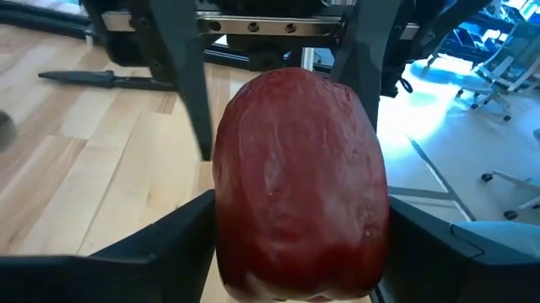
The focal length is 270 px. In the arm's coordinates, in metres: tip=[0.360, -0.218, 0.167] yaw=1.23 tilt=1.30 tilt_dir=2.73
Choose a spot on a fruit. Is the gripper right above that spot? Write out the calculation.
Fruit: pixel (299, 184)
Going straight down, the gripper lands at: (297, 202)
Offset right in the image ≈ -0.009 m
Offset up in the image ≈ -0.020 m, after correcting for the viewing angle (in raw pixels, the point is above the landing spot)
Image right, in the arm's axes = (cos(yaw), sin(yaw)) = (cos(1.23), sin(1.23)) = (0.334, 0.942)
Image up, in the arm's axes = (-sin(yaw), cos(yaw)) = (-0.942, 0.334)
Move = offset right * image right + offset up * image up = -0.009 * (0.334, 0.942) + (-0.020) * (-0.942, 0.334) = (0.016, -0.015) m
Goal = tip + move = (0.360, -0.218) + (0.016, -0.015) = (0.376, -0.233) m
Length of the move = sqrt(0.016^2 + (-0.015)^2) = 0.022 m
Lined up (within 0.02 m)? 0.022 >= 0.02, so no
